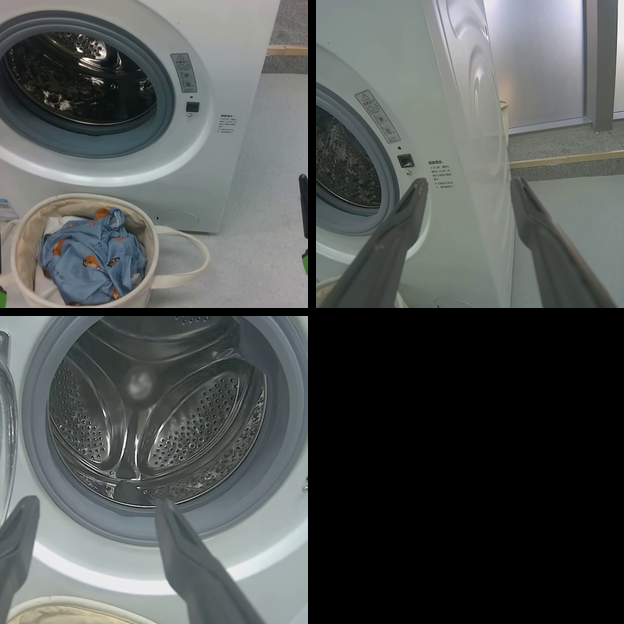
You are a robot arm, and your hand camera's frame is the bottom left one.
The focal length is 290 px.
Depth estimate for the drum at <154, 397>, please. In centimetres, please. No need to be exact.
approximately 61 centimetres
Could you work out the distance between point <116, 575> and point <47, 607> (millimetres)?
approximately 105 millimetres
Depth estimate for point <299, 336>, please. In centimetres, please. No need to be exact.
approximately 30 centimetres
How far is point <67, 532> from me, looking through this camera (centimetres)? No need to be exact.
approximately 37 centimetres
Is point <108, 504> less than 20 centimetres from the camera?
no
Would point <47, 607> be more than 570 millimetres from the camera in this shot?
no
